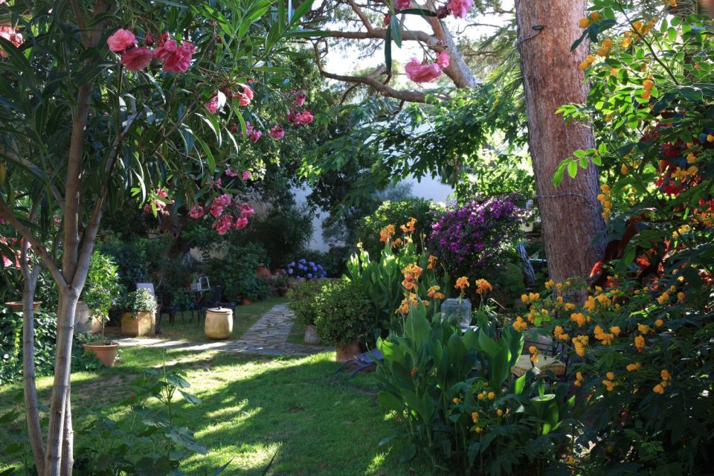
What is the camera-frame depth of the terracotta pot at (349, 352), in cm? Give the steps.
Opposite edges: (335, 356), (360, 348)
Physical size parallel to the image plane ~ 27.2 cm
Size in the image = sqrt((360 - 335)**2 + (356 - 348)**2) = 26 px
Focal length ~ 590 px
Distance from the camera = focal length * physical size / size in the image = 590 * 27.2 / 26 = 617.2 cm
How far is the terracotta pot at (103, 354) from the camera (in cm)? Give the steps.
Opposite edges: (83, 347), (118, 347)
Physical size parallel to the image plane ~ 36.7 cm
Size in the image = 118 - 83 = 35 px
Distance from the camera = focal length * physical size / size in the image = 590 * 36.7 / 35 = 618.7 cm
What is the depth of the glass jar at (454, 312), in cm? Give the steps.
Opposite edges: (461, 298), (461, 328)
Physical size parallel to the image plane ~ 24.1 cm
Size in the image = 328 - 298 = 30 px
Distance from the camera = focal length * physical size / size in the image = 590 * 24.1 / 30 = 474.0 cm
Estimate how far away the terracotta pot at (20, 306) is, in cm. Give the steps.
Opposite edges: (4, 304), (41, 304)
Physical size parallel to the image plane ~ 33.7 cm
Size in the image = 41 - 4 = 37 px
Distance from the camera = focal length * physical size / size in the image = 590 * 33.7 / 37 = 537.4 cm
